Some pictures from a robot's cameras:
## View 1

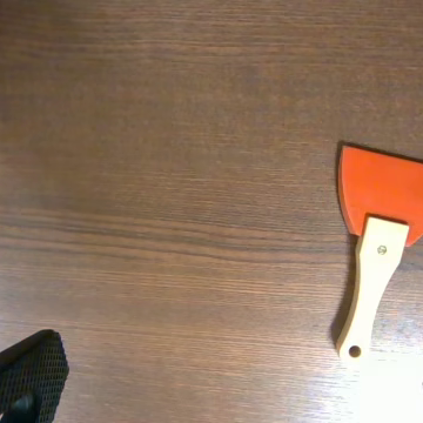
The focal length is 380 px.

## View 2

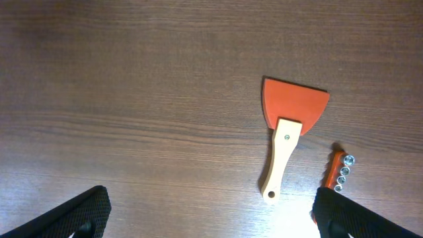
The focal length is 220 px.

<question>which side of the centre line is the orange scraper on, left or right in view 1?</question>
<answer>Right.</answer>
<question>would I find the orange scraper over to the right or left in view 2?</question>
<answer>Right.</answer>
